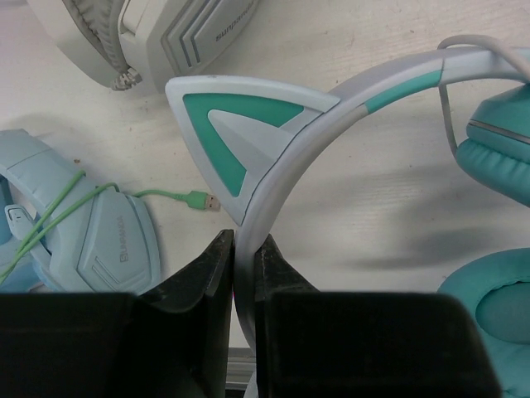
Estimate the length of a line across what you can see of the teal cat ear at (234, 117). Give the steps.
Real span ≈ 4.0 cm
Opposite edges: (184, 77), (280, 154)
Span in pixels = √((280 - 184)² + (154 - 77)²) = 123 px
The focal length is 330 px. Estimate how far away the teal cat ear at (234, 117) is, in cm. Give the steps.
Distance = focal length × real span / span in pixels = 330 × 4.0 / 123 = 10.7 cm
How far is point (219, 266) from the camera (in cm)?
10.1
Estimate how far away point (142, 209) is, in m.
0.29
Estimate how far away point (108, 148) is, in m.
0.30
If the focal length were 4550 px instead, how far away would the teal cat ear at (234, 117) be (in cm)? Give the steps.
Distance = focal length × real span / span in pixels = 4550 × 4.0 / 123 = 148.0 cm
